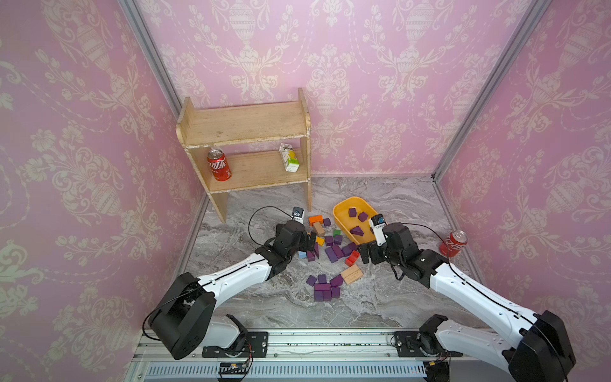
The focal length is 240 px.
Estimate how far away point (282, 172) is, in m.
0.944
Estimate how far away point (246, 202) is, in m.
1.126
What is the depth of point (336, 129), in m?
1.048
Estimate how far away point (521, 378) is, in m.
0.430
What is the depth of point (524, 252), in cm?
76.6
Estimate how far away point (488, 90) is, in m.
0.877
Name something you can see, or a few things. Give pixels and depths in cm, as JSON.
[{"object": "wooden two-tier shelf", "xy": [250, 170], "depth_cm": 95.9}, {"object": "tan wood brick upright", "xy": [319, 230], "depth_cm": 100.0}, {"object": "red cola can on shelf", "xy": [217, 161], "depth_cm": 83.9}, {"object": "green white juice carton", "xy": [289, 157], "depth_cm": 92.5}]
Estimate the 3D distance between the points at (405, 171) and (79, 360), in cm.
137.0
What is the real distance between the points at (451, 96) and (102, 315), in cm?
135.7
